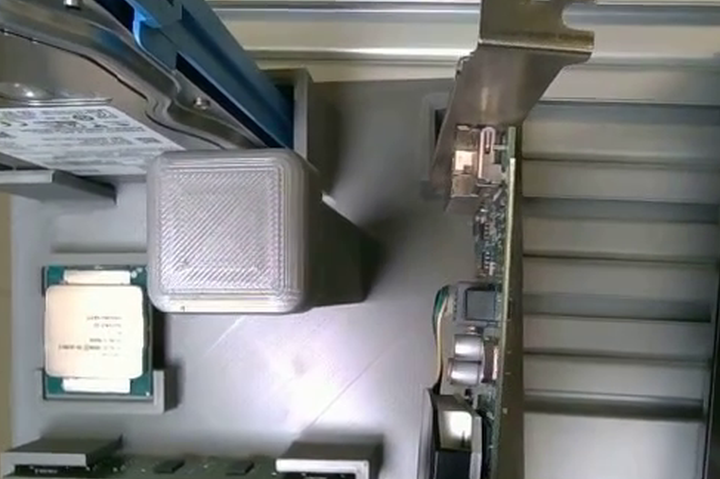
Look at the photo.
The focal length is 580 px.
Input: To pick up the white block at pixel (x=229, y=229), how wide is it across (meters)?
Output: Something like 0.028 meters.
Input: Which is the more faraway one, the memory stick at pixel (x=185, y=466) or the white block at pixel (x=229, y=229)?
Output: I think the memory stick.
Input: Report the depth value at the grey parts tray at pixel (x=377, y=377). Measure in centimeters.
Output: It's about 23.9 centimeters away.
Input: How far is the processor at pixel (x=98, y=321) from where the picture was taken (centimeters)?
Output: I'd say 23.2 centimeters.
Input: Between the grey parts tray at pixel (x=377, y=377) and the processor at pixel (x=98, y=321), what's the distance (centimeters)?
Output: About 11.5 centimeters, straight-line.
